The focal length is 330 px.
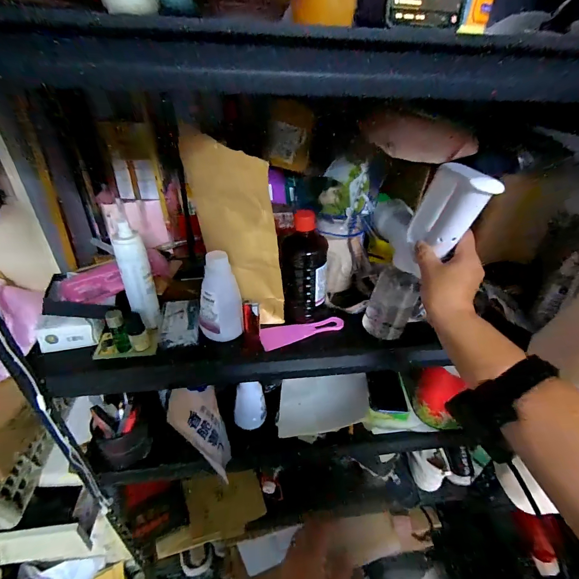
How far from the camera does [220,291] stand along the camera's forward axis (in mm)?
467

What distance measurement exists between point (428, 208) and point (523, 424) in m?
0.256

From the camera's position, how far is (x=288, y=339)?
51.2 centimetres

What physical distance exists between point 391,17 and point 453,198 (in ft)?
0.601

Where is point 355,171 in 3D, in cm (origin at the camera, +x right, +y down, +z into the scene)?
(10.5, -18.7, 52.5)

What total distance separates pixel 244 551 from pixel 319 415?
1.403 ft

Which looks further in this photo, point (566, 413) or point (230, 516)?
point (230, 516)

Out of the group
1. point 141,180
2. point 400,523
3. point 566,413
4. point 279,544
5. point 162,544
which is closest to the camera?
point 566,413

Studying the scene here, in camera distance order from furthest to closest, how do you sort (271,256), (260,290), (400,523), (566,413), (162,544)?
(400,523), (162,544), (260,290), (271,256), (566,413)

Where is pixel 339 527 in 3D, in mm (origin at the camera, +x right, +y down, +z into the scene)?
(134, 631, 881)

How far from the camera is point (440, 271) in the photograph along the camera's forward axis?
361 millimetres

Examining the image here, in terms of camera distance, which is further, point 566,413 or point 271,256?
point 271,256

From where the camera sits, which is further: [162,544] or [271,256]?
[162,544]

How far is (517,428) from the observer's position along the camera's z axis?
0.279m

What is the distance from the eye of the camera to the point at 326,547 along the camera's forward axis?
85.5 cm

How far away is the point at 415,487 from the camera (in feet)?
2.863

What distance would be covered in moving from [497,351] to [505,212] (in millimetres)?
349

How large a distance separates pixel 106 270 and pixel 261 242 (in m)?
0.267

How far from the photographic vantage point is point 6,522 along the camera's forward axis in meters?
0.622

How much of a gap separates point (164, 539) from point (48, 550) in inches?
13.51

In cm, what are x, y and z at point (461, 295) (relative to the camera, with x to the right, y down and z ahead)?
(17.9, 0.7, 34.4)

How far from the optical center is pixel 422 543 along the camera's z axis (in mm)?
922

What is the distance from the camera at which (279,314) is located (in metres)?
0.550
